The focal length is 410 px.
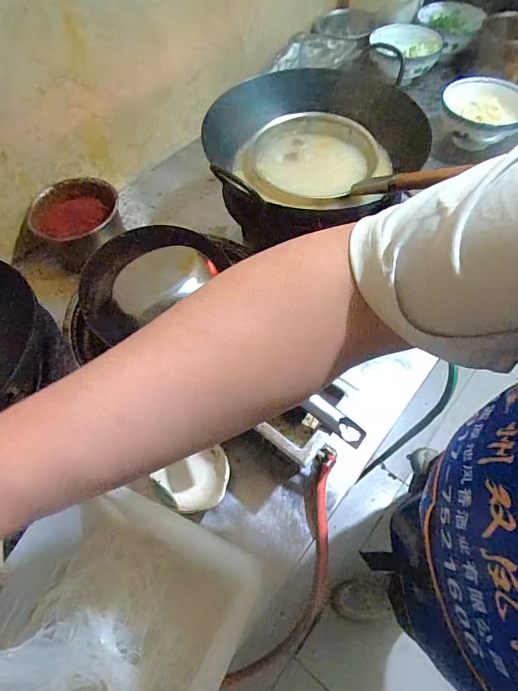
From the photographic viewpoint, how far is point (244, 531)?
0.586m

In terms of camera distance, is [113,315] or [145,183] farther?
[145,183]

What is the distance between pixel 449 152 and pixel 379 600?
3.850 feet

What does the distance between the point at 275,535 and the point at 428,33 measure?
137.5cm

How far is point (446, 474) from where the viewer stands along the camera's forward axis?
1.204 ft

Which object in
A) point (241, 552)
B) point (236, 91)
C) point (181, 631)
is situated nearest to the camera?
point (181, 631)

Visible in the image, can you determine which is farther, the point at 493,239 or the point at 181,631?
the point at 181,631

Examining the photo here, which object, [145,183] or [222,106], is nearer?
[222,106]

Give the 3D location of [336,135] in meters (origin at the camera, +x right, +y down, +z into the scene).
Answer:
(0.151, -0.410, 0.810)

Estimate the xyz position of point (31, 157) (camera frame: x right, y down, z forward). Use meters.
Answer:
(-0.426, -0.351, 0.773)

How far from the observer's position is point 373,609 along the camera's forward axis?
1120 mm

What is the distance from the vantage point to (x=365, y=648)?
1089mm

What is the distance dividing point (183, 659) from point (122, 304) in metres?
0.444

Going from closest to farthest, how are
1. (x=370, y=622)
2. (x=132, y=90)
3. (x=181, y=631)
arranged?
(x=181, y=631) → (x=132, y=90) → (x=370, y=622)

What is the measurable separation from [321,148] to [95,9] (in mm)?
450

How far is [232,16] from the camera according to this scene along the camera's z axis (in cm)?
90.7

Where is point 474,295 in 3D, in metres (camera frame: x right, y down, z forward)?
(0.114, -0.026, 0.219)

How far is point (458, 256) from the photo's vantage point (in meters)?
0.209

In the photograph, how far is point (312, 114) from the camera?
80.7 centimetres

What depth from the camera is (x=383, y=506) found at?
4.331ft

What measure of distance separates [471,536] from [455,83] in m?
1.070

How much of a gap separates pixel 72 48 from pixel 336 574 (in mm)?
1376

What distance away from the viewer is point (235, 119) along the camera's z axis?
81.9 cm
